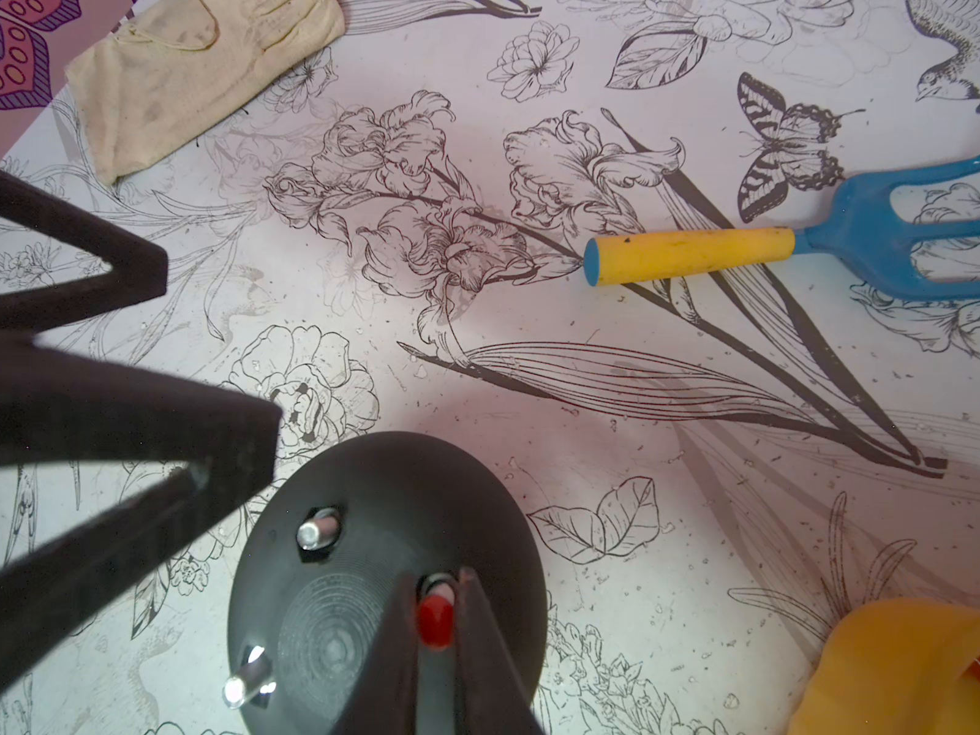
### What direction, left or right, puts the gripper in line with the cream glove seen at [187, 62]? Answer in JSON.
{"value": "left"}

